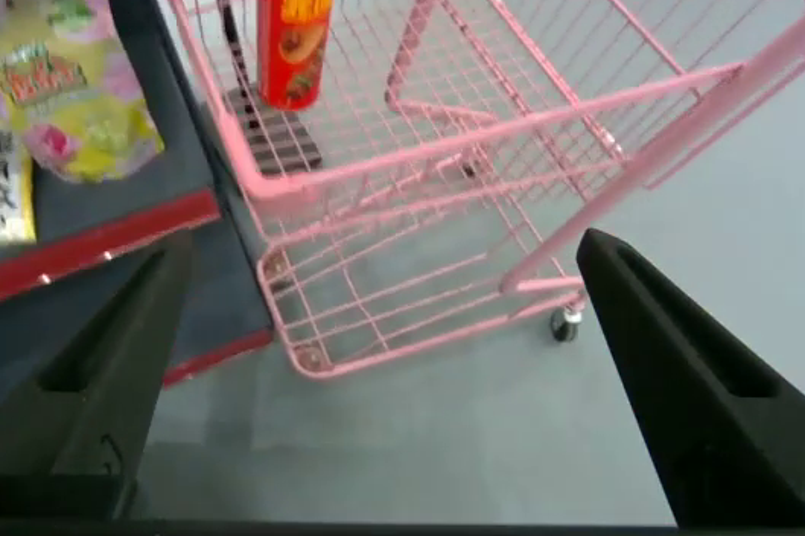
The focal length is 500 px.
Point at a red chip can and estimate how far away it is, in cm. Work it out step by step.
Location: (294, 43)
Endpoints: (259, 50), (324, 50)
Apparent size = 324 - 259 = 65 px
Physical size ~ 6.1 cm
Distance from the camera = focal length * physical size / apparent size = 500 * 6.1 / 65 = 46.9 cm
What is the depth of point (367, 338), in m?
1.011
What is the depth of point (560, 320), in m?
1.066
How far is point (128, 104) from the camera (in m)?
0.531
